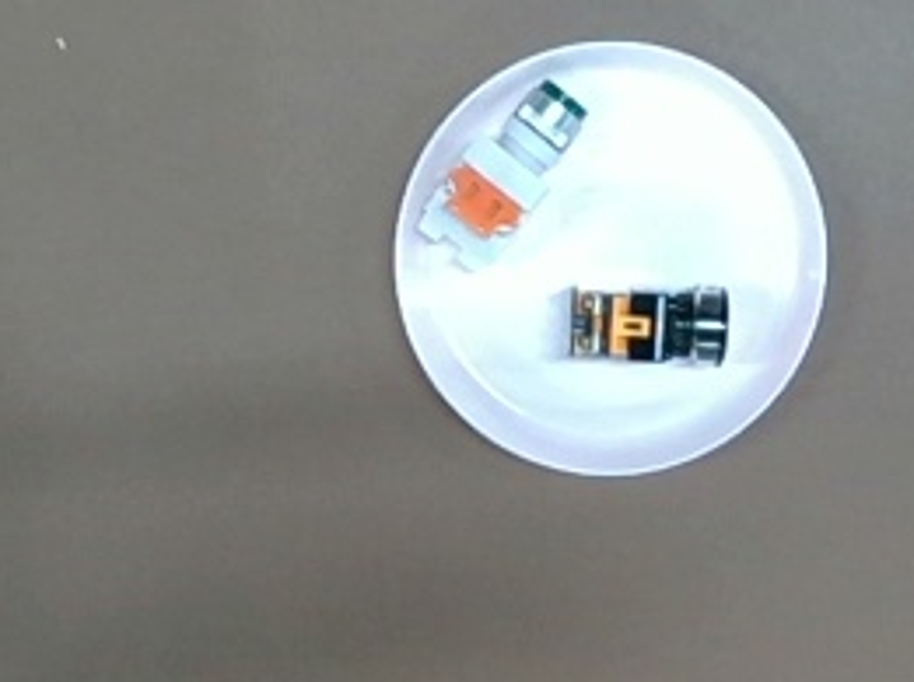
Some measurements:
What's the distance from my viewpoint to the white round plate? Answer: around 58.4 cm
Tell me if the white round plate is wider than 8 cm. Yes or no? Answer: yes
